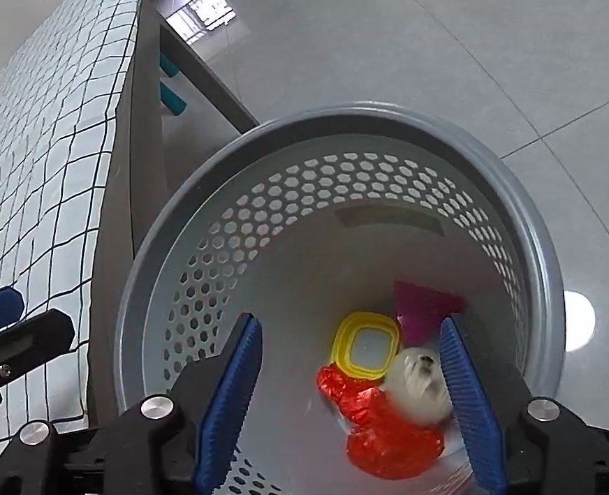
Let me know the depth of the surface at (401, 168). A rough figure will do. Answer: approx. 10 inches
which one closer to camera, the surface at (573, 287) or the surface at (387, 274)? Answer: the surface at (387, 274)
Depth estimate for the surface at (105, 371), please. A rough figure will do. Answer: approx. 10 inches
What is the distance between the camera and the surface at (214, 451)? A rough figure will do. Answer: approx. 3 inches
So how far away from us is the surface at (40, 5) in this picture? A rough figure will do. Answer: approx. 65 inches
